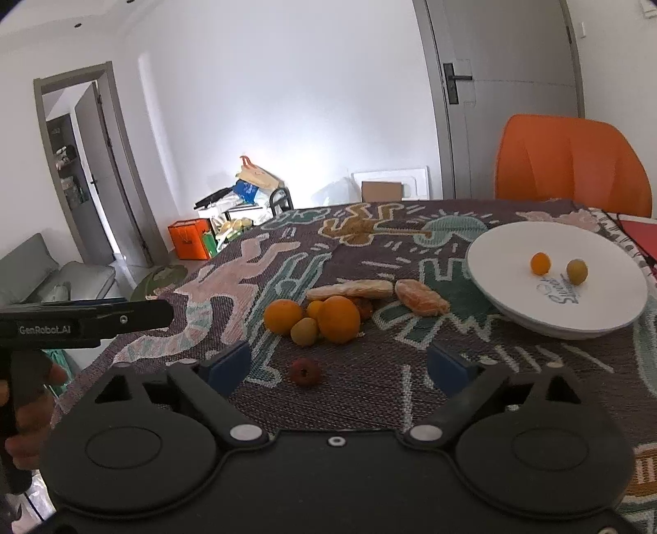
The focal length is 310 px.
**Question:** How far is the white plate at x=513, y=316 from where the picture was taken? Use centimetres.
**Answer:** The white plate at x=513, y=316 has a depth from the camera of 22.3 cm.

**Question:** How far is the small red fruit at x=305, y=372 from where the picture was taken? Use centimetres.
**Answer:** The small red fruit at x=305, y=372 has a depth from the camera of 23.7 cm.

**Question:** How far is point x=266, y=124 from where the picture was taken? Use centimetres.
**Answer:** Point x=266, y=124 has a depth from the camera of 184.5 cm.

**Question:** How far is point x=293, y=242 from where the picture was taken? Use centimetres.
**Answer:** Point x=293, y=242 has a depth from the camera of 50.6 cm.

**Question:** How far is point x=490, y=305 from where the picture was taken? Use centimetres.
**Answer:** Point x=490, y=305 has a depth from the camera of 27.3 cm.

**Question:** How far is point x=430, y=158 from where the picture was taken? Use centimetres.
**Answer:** Point x=430, y=158 has a depth from the camera of 161.2 cm.

